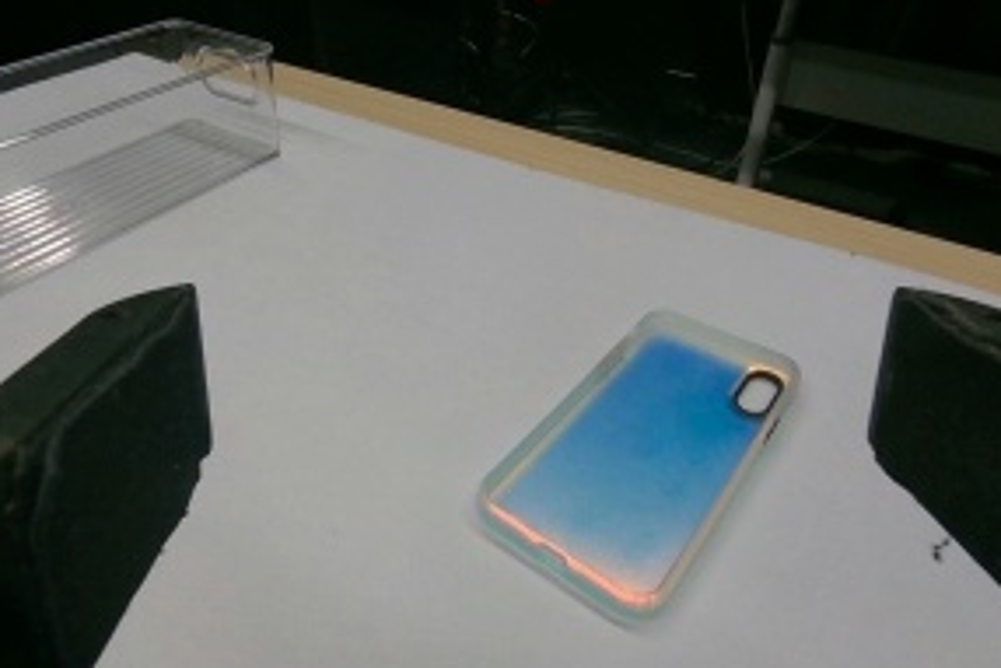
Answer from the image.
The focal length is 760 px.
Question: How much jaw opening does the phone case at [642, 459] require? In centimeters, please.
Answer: 8

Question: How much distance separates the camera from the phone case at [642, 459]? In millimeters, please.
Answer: 296

